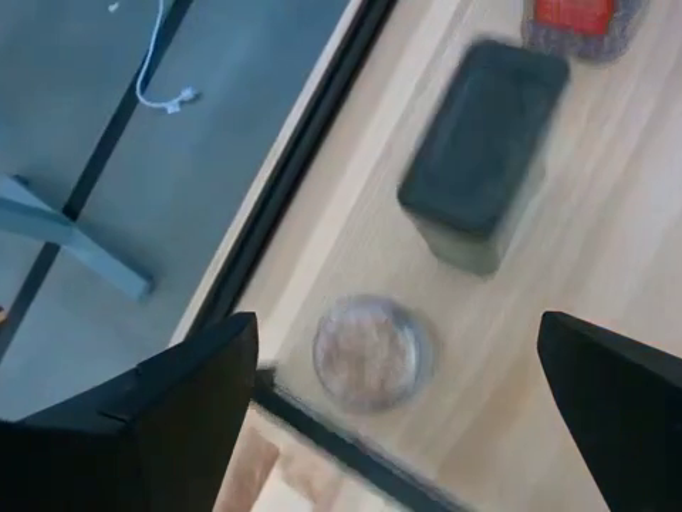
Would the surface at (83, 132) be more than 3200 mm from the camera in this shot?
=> no
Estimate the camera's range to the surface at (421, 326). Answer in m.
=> 0.207
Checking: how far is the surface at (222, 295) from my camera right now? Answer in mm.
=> 405
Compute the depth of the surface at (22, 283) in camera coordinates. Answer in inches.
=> 59.9
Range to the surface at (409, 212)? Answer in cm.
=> 13.8
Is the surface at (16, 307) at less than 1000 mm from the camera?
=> no
